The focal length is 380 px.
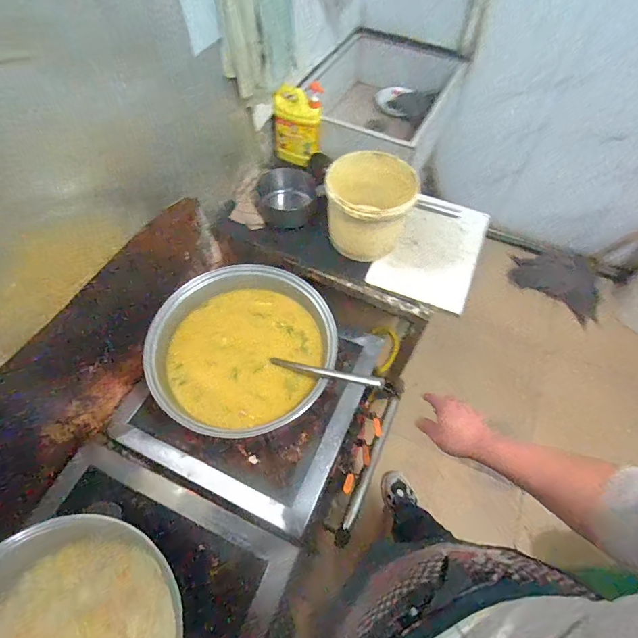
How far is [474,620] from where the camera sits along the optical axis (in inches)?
11.14

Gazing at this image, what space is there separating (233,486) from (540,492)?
741 mm

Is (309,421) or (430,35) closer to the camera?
(309,421)

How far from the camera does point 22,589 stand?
715 millimetres

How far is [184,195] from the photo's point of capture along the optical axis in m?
1.013

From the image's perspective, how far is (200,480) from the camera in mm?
994

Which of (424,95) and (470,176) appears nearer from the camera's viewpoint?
(424,95)

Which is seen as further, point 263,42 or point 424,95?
point 424,95

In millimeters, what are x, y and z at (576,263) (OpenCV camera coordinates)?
(1375, -295, 2046)

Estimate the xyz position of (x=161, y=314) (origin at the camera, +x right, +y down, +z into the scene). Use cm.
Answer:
(-39.4, -1.1, 95.5)

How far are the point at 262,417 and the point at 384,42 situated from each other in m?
1.640

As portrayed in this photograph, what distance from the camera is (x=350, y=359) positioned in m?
1.234

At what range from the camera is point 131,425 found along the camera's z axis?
1.041 m

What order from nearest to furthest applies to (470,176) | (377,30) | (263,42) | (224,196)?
1. (263,42)
2. (224,196)
3. (377,30)
4. (470,176)

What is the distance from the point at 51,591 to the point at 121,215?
78.5 cm

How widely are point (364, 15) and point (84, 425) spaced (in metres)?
1.829

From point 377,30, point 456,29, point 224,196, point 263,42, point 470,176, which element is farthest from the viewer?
point 470,176

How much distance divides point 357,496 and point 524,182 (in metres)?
1.523

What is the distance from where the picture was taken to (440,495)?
4.835ft

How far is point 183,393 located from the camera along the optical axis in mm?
927

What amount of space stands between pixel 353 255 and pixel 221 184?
44.8 centimetres

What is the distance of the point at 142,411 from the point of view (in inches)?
41.91

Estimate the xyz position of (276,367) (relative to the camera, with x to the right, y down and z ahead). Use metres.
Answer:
(-0.110, 0.123, 0.977)
